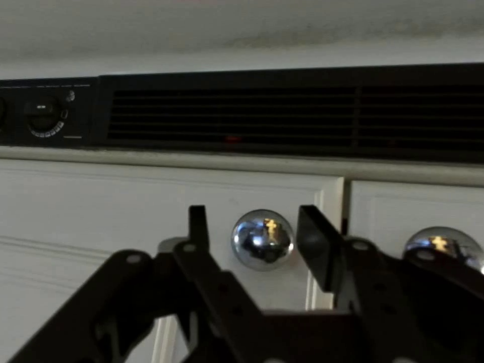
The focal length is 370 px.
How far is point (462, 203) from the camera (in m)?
0.185
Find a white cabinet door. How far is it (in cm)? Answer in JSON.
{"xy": [14, 201], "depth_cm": 27.0}
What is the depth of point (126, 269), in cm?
11.1
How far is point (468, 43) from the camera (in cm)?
18.7
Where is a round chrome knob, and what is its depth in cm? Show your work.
Location: (263, 239)
Opposite edges: (233, 252), (289, 224)
Size in the image = sqrt((289 - 233)**2 + (252 - 224)**2) = 63 px
True size ~ 3.2 cm
Distance = focal length * true size / size in the image = 370 * 3.2 / 63 = 18.8 cm
